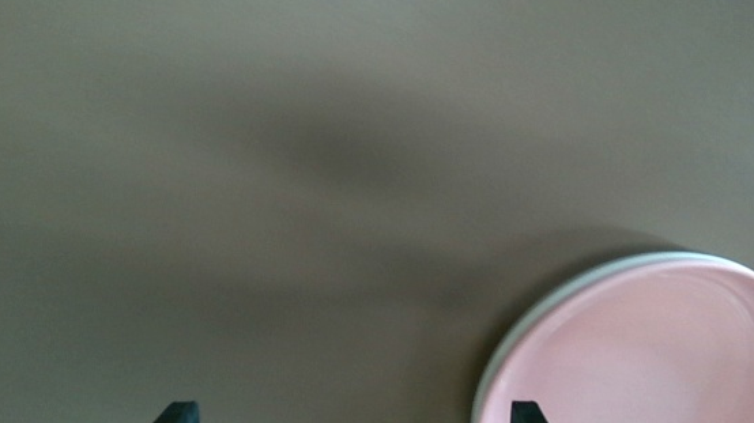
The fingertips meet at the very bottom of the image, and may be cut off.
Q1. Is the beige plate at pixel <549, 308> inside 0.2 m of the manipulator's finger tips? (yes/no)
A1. Yes

